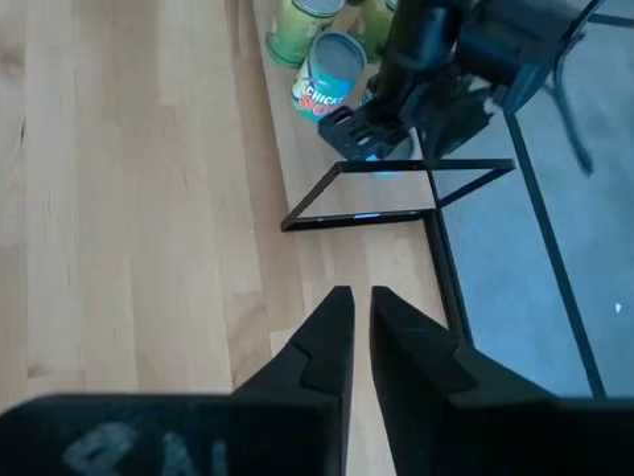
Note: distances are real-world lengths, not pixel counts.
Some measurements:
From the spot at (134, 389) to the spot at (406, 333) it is 420 millimetres.
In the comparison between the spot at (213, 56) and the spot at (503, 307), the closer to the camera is the spot at (213, 56).
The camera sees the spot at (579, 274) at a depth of 1838 millimetres.
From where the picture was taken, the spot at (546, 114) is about 2073 millimetres away.
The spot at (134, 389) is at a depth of 423 millimetres.
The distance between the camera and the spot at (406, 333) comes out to 78 millimetres.
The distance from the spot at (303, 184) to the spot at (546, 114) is 2006 millimetres.
